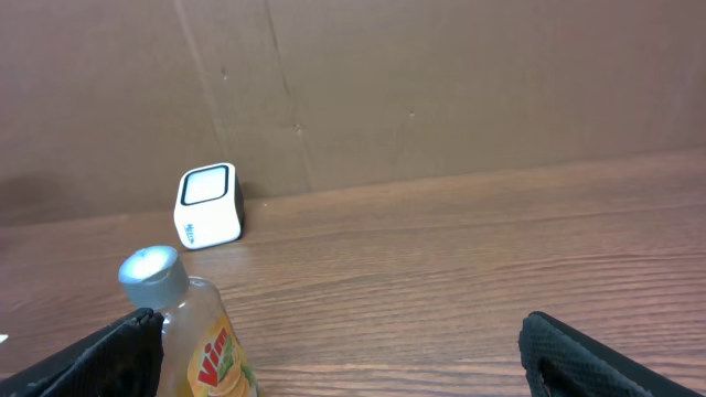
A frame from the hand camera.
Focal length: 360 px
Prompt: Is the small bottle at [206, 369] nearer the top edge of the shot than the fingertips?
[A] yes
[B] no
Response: B

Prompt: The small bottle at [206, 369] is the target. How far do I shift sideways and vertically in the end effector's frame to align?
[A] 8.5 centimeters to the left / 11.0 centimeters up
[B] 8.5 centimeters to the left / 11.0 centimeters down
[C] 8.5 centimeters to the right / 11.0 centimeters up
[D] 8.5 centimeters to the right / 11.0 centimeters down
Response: B

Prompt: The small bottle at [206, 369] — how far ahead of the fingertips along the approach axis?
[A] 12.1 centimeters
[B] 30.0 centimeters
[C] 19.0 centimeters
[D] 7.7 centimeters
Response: D

